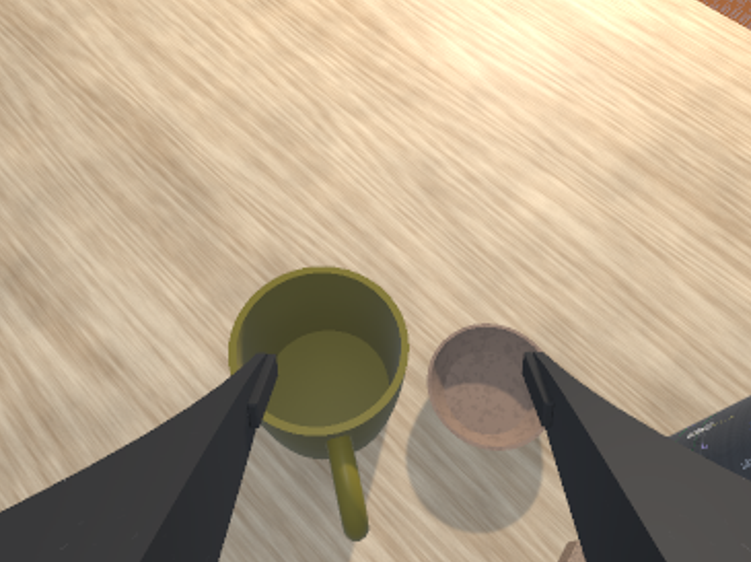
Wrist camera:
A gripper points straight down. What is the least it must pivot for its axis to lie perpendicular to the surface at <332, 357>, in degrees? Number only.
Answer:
0
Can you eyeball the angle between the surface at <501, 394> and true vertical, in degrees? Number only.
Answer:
90
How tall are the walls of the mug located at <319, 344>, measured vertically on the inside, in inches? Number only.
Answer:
2
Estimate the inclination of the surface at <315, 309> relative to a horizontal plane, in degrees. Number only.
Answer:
87
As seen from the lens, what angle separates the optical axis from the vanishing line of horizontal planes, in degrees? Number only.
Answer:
62
